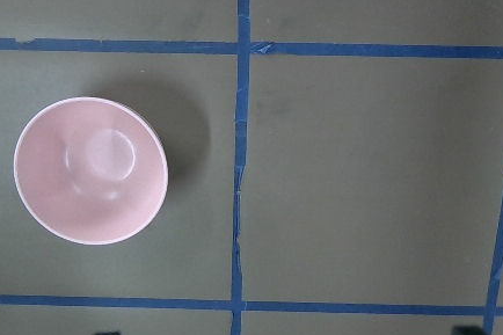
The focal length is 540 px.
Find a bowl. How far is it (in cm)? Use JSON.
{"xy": [90, 160], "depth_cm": 46.3}
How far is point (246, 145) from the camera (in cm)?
46.2
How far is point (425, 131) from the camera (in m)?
0.457
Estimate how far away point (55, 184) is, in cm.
44.7
